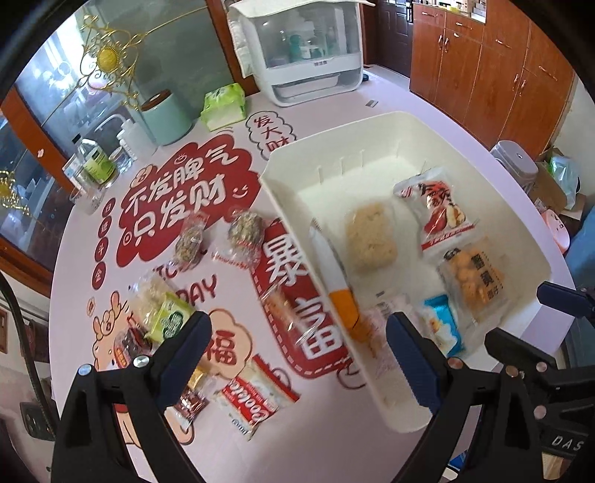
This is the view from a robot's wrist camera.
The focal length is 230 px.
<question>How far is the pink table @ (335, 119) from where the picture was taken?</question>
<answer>0.403 m</answer>
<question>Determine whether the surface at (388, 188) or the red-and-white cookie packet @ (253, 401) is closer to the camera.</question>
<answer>the red-and-white cookie packet @ (253, 401)</answer>
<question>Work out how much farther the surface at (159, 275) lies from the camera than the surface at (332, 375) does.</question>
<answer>0.082 m</answer>
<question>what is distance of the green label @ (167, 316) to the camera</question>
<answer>0.239 m</answer>
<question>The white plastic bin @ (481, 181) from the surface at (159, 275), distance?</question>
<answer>0.449 m</answer>
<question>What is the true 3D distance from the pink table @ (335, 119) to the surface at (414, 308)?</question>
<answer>0.381 m</answer>
